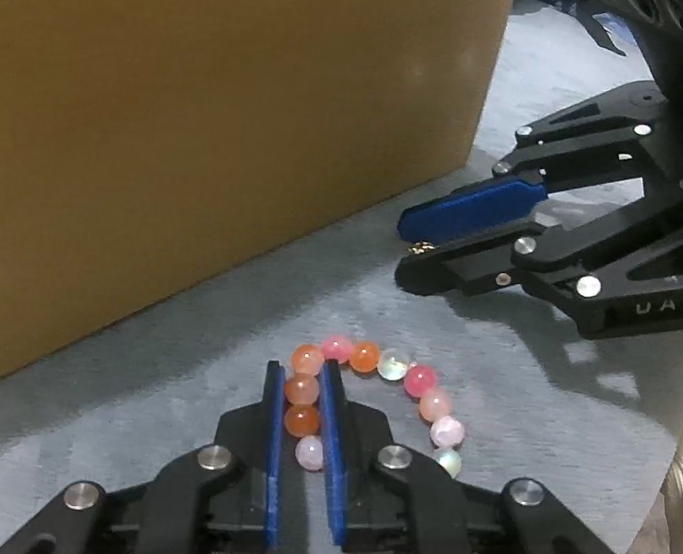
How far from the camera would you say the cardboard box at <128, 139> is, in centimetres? 8.8
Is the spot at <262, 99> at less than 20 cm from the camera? Yes
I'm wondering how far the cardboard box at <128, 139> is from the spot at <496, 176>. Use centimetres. 12.7
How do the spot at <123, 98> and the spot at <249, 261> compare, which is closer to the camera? spot at <123, 98>
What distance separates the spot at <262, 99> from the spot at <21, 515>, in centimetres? 13.7
